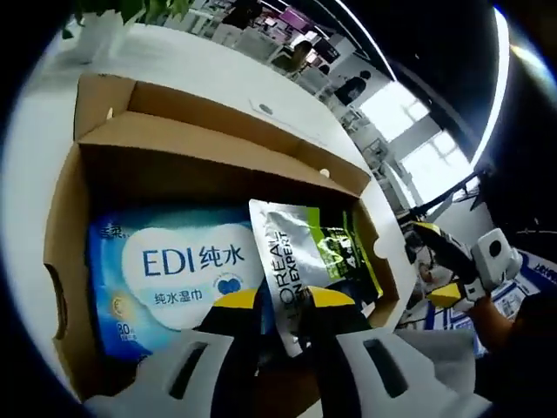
Input: How much further away from here is the spot at [201, 76] than the silver pouch near [301, 257]?
Output: About 17.1cm further away.
Input: Compared to the wet wipes near [174, 270], how much farther from the lens is the spot at [250, 277]?
Output: 2.8cm.
Input: What is the distance between the camera and the spot at [278, 186]?
Output: I'd estimate 14.9cm.
Input: Which is farther from the spot the photo was taken from, the spot at [128, 187] or the spot at [345, 104]?
Output: The more distant is the spot at [345, 104].
Input: Compared with the spot at [392, 238], is the spot at [138, 220] farther from the camera? (yes/no)
Output: No
Input: Find the real distance, not the image one, between the spot at [250, 277] and the wet wipes near [174, 270].
Output: Just about 5.6cm.
